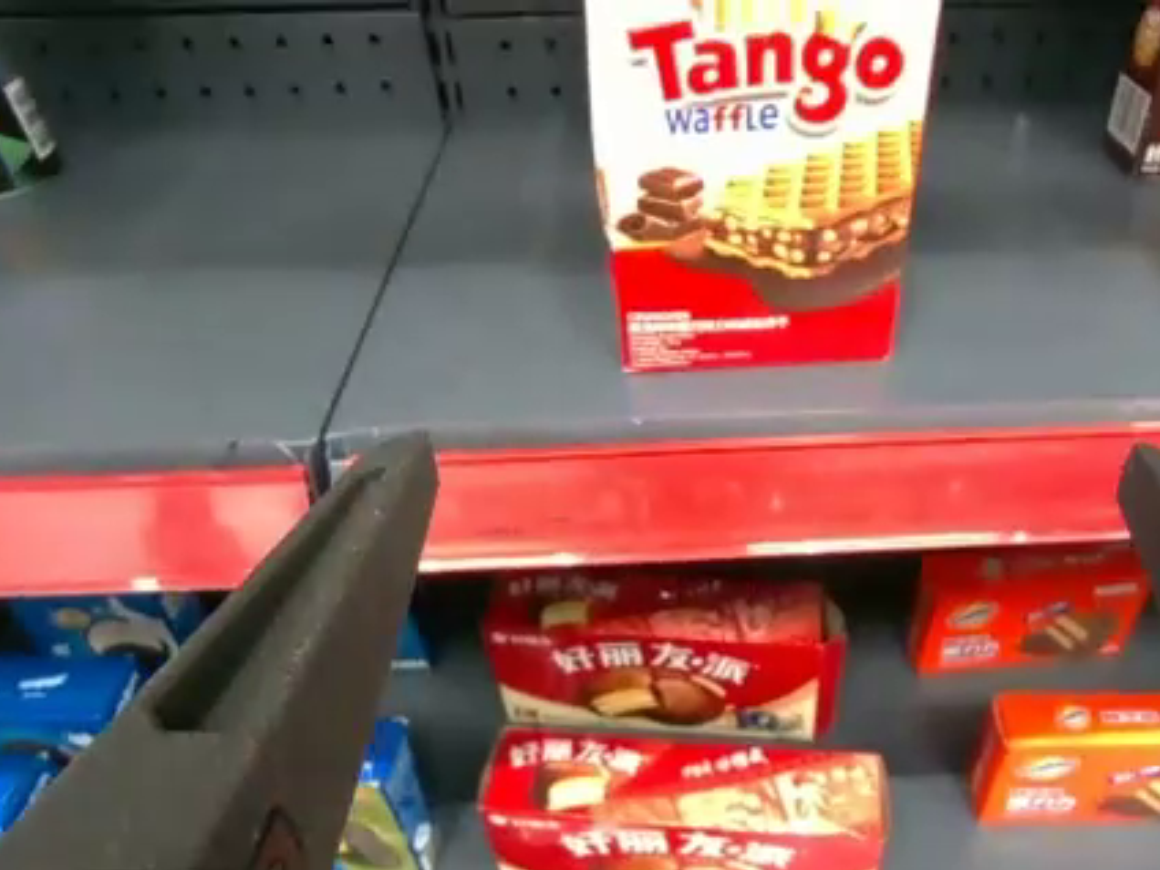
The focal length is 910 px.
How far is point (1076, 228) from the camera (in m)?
0.400
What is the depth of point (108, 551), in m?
0.293
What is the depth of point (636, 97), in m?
0.250
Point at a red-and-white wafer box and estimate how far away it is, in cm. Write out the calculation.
Location: (753, 179)
Endpoints: (597, 186), (915, 186)
Span in pixels = 915 - 597 = 318 px
Physical span: about 9.7 cm
Depth = focal length * physical span / span in pixels = 910 * 9.7 / 318 = 27.8 cm
